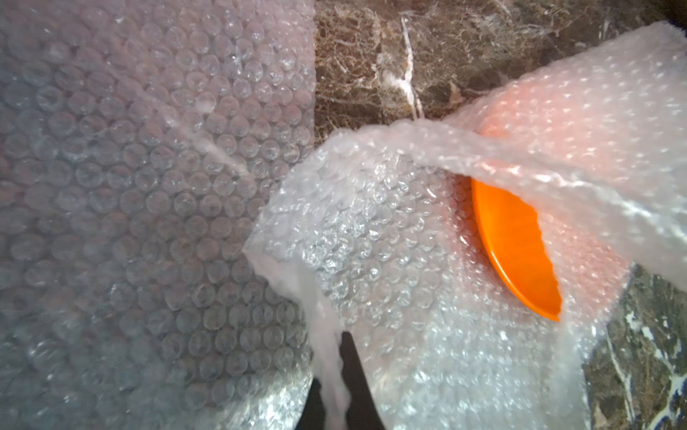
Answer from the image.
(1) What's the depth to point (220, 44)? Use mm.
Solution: Approx. 125 millimetres
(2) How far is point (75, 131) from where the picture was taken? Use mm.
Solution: Approx. 102 millimetres
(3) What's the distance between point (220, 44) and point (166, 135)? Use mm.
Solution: Approx. 53 millimetres
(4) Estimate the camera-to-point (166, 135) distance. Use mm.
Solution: Approx. 113 millimetres
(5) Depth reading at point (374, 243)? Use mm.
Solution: Approx. 131 millimetres
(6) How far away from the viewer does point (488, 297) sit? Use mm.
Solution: Approx. 146 millimetres
